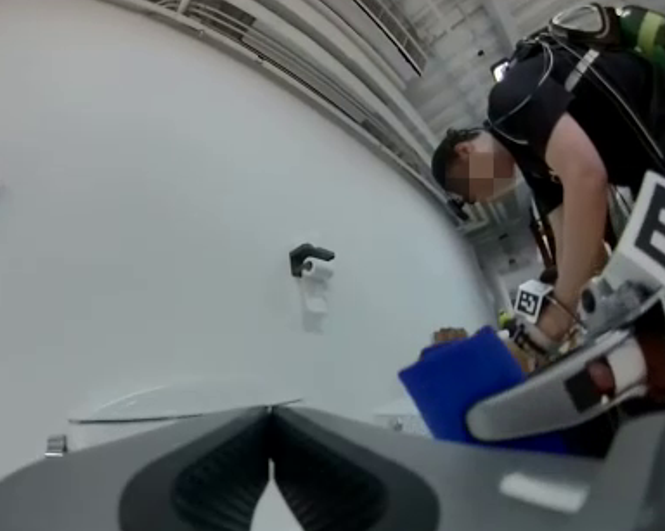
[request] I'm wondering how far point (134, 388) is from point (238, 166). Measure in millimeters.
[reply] 870mm
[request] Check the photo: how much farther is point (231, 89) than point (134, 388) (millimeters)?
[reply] 709mm
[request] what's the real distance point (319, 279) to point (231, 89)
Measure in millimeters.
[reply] 1086mm
